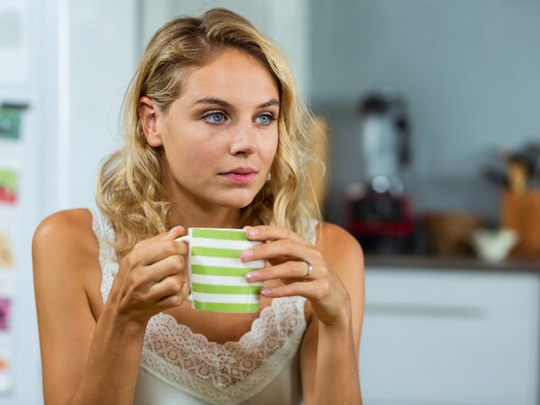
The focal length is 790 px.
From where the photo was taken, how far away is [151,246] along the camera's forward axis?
98 centimetres

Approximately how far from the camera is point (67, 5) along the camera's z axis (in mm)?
1892

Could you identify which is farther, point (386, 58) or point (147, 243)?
point (386, 58)

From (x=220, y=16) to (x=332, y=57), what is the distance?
225 cm

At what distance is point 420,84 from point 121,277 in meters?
2.59

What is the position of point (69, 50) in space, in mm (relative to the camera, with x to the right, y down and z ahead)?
(-482, -366, 1891)

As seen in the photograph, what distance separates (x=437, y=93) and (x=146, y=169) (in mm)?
2298

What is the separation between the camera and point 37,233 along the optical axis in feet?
4.27

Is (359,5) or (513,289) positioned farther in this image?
(359,5)

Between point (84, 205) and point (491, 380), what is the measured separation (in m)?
1.65

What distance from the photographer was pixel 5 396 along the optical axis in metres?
2.07

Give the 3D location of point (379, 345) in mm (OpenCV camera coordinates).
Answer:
(401, 524, 2896)

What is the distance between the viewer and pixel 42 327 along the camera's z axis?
1.24 meters

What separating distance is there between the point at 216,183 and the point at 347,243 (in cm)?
36

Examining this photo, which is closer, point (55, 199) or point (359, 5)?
point (55, 199)

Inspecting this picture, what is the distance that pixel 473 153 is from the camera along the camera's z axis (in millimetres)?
3366

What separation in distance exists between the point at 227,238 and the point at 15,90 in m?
1.26

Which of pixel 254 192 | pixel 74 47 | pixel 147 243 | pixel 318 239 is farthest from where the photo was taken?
pixel 74 47

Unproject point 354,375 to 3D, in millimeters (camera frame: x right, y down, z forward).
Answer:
(129, 262, 1195)

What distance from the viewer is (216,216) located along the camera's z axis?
1.35 metres

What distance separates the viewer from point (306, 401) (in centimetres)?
131

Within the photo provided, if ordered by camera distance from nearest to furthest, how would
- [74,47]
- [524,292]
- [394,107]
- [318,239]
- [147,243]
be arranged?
[147,243] → [318,239] → [74,47] → [524,292] → [394,107]

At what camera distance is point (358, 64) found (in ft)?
11.3
